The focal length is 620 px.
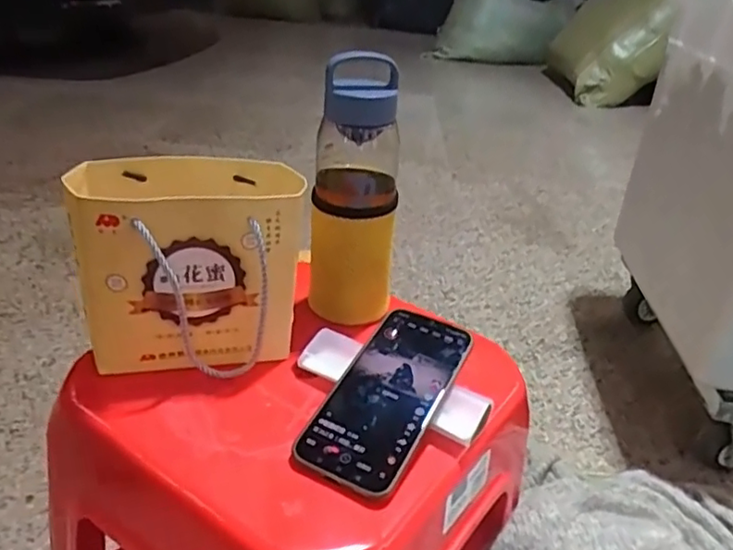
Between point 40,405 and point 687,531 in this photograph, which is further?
point 40,405

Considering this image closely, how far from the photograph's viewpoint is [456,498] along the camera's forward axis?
1.465 feet

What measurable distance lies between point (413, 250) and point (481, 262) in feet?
0.619

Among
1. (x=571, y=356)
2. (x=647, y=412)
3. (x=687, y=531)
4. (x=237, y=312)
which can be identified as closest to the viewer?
(x=237, y=312)

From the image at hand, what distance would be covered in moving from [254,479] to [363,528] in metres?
0.080

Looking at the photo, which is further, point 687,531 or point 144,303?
point 687,531

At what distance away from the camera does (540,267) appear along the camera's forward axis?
1.669 metres

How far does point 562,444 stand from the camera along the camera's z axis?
44.46 inches

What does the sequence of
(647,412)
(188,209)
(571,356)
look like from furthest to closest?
(571,356)
(647,412)
(188,209)

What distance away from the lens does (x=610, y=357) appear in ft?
4.440

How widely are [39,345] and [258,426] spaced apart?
947 mm

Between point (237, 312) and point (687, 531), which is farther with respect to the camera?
point (687, 531)

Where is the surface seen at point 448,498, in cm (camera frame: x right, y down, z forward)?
(5.7, 15.6, 43.4)

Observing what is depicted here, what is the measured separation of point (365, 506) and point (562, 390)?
37.49 inches

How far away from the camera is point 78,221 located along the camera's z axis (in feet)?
1.382

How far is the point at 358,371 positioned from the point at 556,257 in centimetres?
135.7

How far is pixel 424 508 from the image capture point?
411 mm

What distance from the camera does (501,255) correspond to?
171.1 centimetres

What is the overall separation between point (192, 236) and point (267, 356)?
0.124 meters

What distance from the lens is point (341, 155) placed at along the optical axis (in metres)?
0.548

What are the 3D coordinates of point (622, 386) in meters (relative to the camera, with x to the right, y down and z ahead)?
(0.528, 0.230, 1.284)

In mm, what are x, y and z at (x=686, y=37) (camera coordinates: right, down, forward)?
(588, -436, 1144)

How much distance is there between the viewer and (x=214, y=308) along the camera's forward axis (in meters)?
0.470
